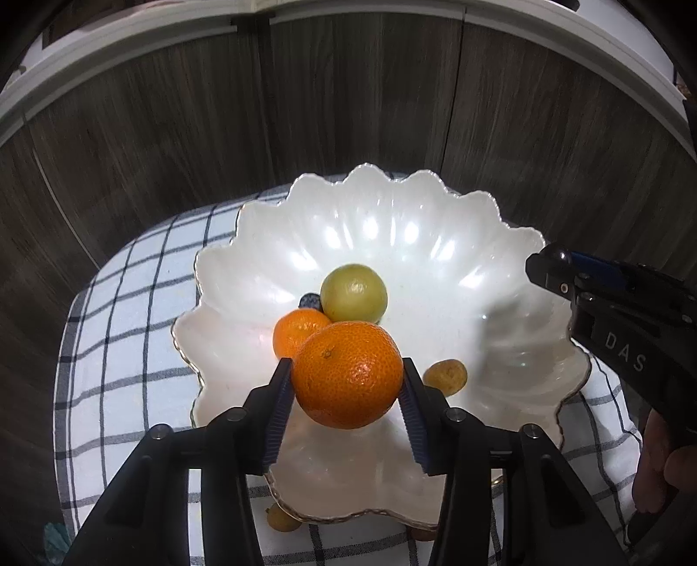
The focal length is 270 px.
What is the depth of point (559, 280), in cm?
10.9
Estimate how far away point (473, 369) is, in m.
0.183
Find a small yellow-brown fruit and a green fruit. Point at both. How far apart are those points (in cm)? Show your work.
Small yellow-brown fruit: at (445, 376), depth: about 16.1 cm
Green fruit: at (354, 292), depth: about 17.7 cm
Difference in the image plane: about 8.1 cm
Depth difference = 17.7 - 16.1 = 1.6 cm
Distance = sqrt(difference in the image plane^2 + depth difference^2) = sqrt(8.1^2 + 1.6^2) = 8.3 cm
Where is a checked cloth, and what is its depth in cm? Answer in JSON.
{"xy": [130, 348], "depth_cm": 19.7}
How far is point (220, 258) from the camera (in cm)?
19.0
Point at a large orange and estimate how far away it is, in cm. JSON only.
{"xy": [348, 374], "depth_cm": 9.2}
